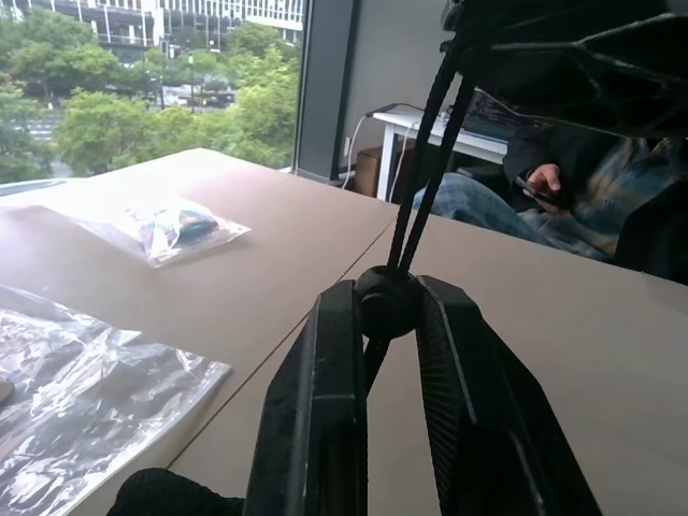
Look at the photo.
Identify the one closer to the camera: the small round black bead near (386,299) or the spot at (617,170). Closer: the small round black bead near (386,299)
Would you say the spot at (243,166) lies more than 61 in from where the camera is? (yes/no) No
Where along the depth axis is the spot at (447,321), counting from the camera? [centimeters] 7.5 cm or so.
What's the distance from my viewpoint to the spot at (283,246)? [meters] Somewhere near 0.448 m.
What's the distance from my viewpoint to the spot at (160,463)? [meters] The spot at (160,463) sits about 0.223 m away.
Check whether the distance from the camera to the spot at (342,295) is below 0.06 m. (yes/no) No
